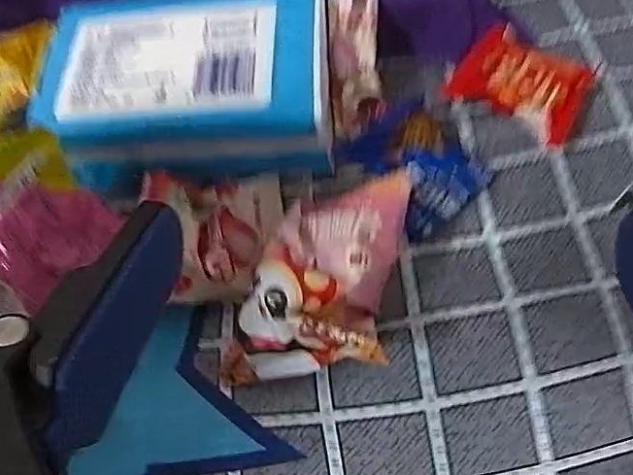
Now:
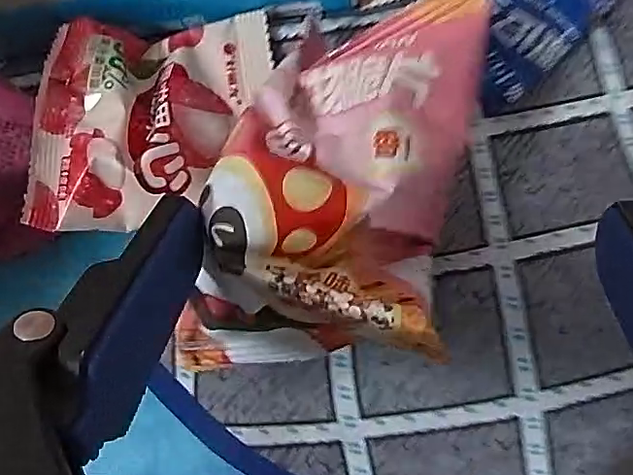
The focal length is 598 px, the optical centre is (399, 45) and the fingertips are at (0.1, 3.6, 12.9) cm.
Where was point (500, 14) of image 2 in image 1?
[419, 184]
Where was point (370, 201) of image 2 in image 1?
[347, 287]
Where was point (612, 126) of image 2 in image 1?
[487, 251]
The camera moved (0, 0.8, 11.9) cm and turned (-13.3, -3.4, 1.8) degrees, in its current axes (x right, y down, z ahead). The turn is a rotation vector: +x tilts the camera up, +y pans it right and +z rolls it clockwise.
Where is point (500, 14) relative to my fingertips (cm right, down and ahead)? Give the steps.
In image 1: (419, 184)
Lens distortion: small
With the camera's turn undone = (419, 184) rotated by (13.3, 3.4, -1.8) degrees = (456, 42)
Disparity in x = 456 - 500 = -44 px
Pixels from centre = 456 - 399 = 57 px
Depth = (focal length * move right - pixels from centre * move ahead) / disparity = (598 * 0 - 57 * 11.9) / (-44) = (0 - 678.3) / (-44) = -678.3 / (-44) = 15.4 cm
Right of the camera = (x - centre x) * depth / focal length = (500 - 399) * 15.4 / 598 = 2.6 cm
Down from the camera = (y - centre y) * depth / focal length = (14 - 45) * 15.4 / 598 = -0.8 cm
From the fingertips = (right, down, depth) - fingertips = (2.6, -0.8, 15.4) - (0.1, 3.6, 12.9) = (2.5, -4.4, 2.5) cm
Between the fingers? no
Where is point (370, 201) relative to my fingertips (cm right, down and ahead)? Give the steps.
In image 1: (347, 287)
Lens distortion: too large to triangulate
Estimated depth ~ 10.8 cm
Right of the camera = (x - centre x) * depth / focal length = (370 - 399) * 10.8 / 598 = -0.5 cm
Down from the camera = (y - centre y) * depth / focal length = (201 - 45) * 10.8 / 598 = 2.8 cm
From the fingertips = (right, down, depth) - fingertips = (-0.5, 2.8, 10.8) - (0.1, 3.6, 12.9) = (-0.6, -0.8, -2.1) cm
Between the fingers? maybe
